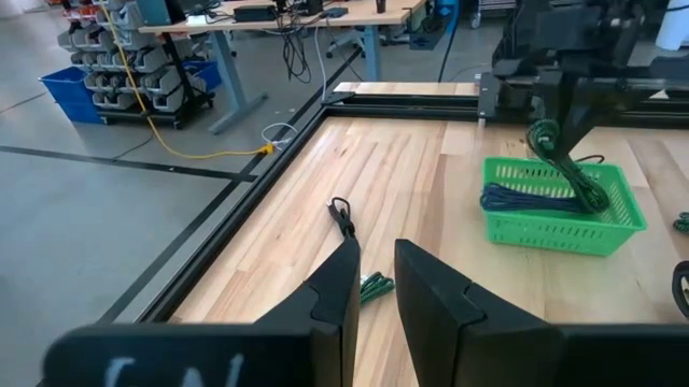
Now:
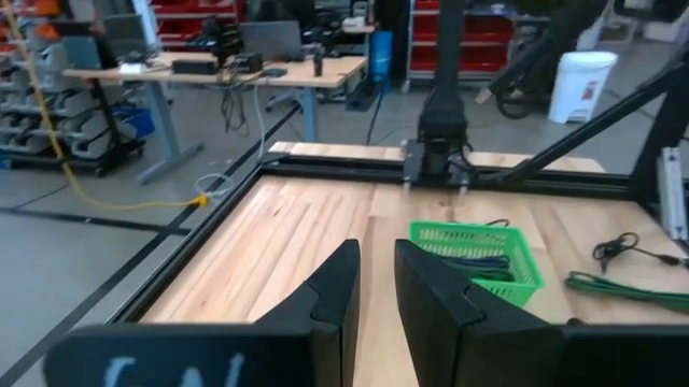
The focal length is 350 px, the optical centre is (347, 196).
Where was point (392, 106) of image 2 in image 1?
[461, 44]
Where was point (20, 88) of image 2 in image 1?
[107, 49]
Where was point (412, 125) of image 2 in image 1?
[485, 62]
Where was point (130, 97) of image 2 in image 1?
[198, 51]
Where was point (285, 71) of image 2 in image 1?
[346, 10]
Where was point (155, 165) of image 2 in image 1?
[225, 116]
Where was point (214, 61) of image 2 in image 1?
[274, 5]
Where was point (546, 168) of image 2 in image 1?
[652, 97]
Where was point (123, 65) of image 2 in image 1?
[189, 17]
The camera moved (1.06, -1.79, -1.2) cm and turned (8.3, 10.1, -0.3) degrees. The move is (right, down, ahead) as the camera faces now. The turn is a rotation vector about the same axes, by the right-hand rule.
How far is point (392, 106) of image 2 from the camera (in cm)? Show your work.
Same point in image 1: (461, 44)
Lens distortion: small
Without the rotation = (461, 44) rotated by (-8.3, -10.1, 0.3) degrees = (393, 106)
Parallax in x = 393 - 392 = 1 px, too small to triangulate
Depth ≈ 387.2 cm
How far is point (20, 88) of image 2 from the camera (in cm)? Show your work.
Same point in image 1: (107, 49)
Lens distortion: small
Without the rotation = (107, 49) rotated by (-8.3, -10.1, 0.3) degrees = (21, 87)
Parallax in x = 21 - 20 = 1 px, too small to triangulate
Depth ≈ 238.6 cm
